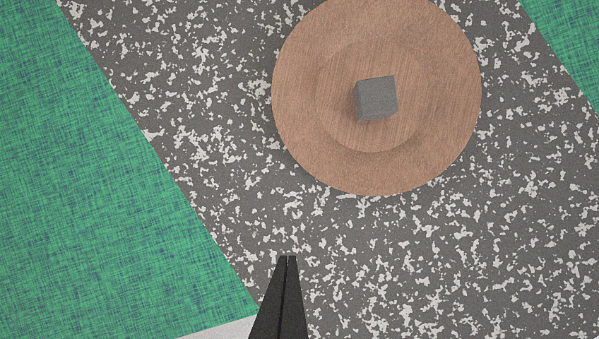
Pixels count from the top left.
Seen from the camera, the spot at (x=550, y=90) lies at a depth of 253 mm.
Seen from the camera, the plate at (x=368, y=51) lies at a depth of 256 mm.
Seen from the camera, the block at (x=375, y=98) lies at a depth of 226 mm.
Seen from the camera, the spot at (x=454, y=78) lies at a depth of 245 mm.
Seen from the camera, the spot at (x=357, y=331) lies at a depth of 264 mm.
